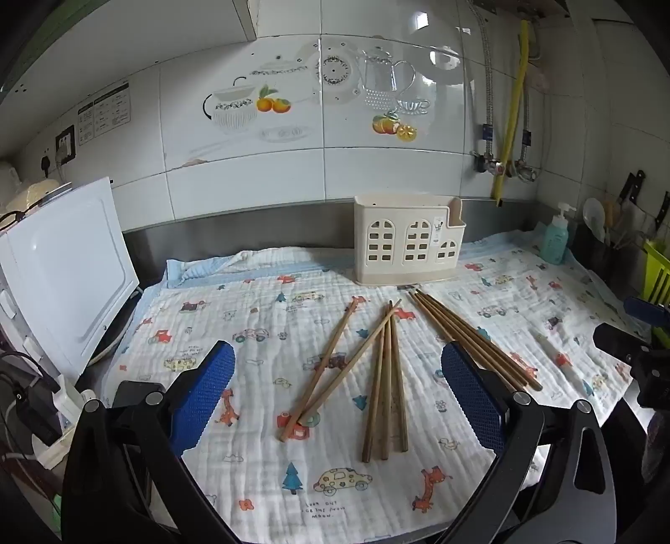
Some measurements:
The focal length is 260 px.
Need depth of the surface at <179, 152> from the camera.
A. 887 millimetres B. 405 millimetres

B

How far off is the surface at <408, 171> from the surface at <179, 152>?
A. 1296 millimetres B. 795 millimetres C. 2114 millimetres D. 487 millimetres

D

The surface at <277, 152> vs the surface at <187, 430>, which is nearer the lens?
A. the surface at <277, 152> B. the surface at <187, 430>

B

